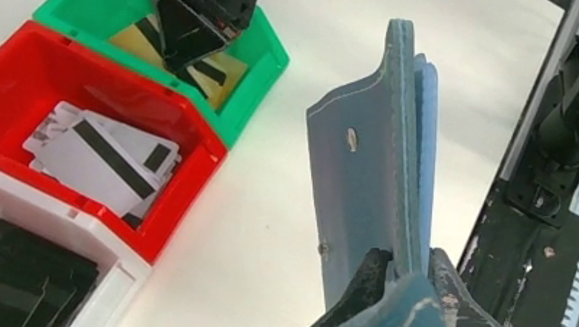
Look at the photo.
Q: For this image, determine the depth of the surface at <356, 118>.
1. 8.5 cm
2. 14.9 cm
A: 2
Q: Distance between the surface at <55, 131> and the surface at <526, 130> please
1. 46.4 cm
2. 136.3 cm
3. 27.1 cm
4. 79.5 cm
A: 1
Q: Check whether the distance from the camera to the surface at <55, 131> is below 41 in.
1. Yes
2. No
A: 1
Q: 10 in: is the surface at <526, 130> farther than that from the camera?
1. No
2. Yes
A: 2
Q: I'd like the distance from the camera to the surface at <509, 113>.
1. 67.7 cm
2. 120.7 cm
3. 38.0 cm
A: 1
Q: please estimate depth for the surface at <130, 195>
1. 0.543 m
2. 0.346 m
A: 1
